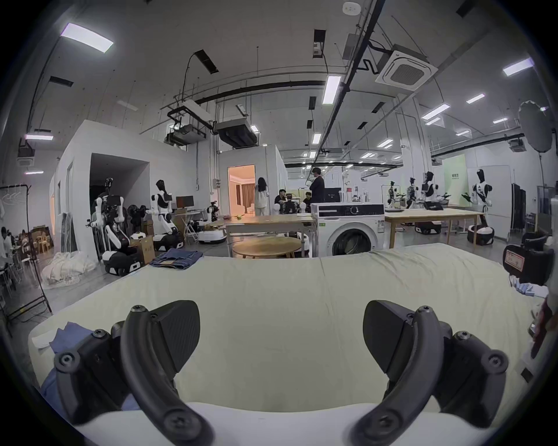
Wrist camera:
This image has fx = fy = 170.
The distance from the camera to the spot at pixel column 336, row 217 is 1.24 m.
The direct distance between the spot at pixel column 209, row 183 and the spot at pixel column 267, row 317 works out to 6.00 m.
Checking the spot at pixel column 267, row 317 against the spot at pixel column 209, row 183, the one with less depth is the spot at pixel column 267, row 317.
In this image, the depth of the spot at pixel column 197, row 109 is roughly 3.16 m.
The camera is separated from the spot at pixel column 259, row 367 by 0.24 m.
